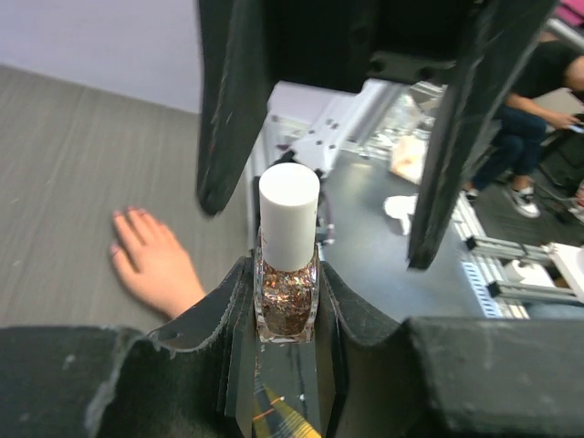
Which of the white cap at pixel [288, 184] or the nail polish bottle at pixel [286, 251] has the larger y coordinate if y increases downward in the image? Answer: the nail polish bottle
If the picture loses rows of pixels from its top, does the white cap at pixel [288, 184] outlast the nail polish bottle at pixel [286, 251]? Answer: no
